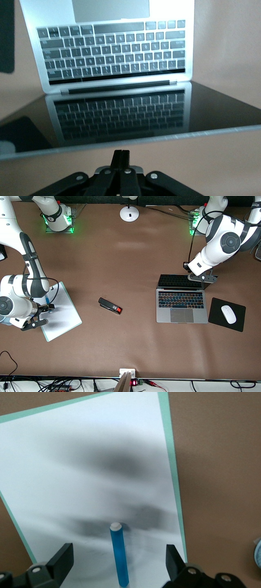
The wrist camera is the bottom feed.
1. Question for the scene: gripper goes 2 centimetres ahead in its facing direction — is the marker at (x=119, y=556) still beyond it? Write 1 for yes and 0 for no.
1
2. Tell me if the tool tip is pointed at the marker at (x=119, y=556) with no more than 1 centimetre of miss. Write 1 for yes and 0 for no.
0
